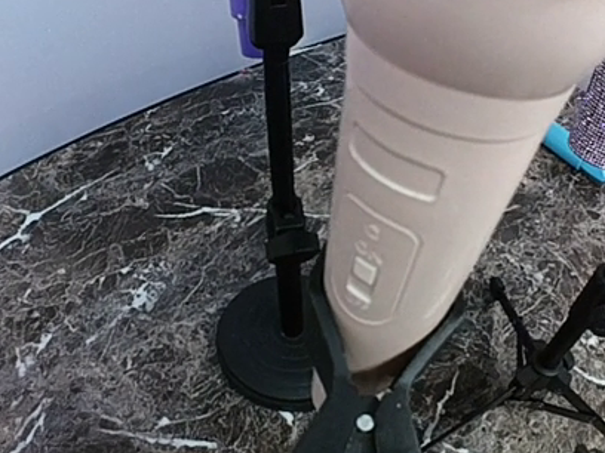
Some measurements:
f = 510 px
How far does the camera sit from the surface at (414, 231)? about 3.4 inches
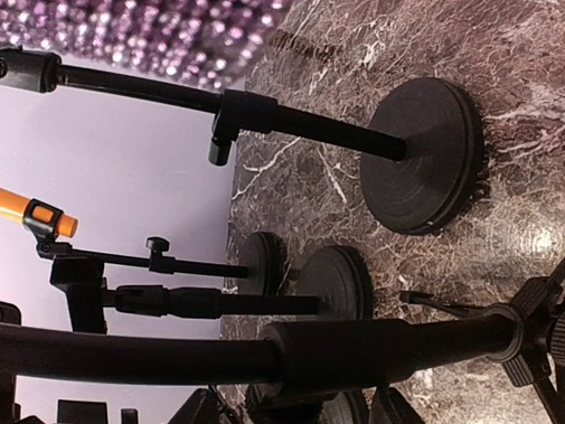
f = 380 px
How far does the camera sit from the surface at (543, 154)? about 6.8 inches
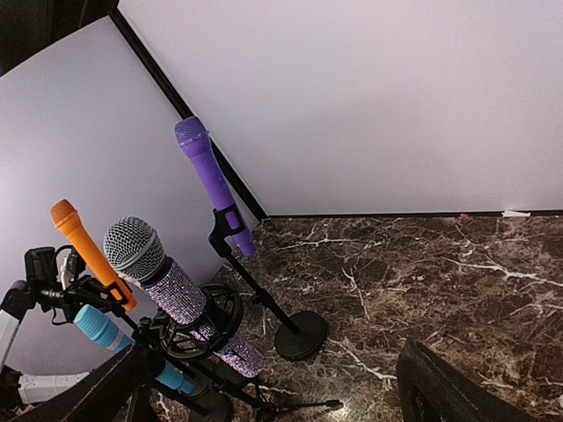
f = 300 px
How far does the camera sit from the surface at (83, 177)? about 29.9 inches
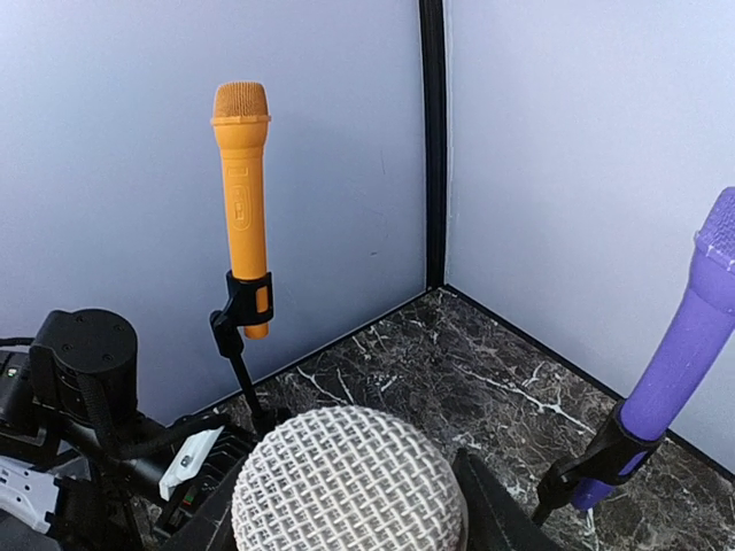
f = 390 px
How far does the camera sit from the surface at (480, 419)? about 21.4 inches
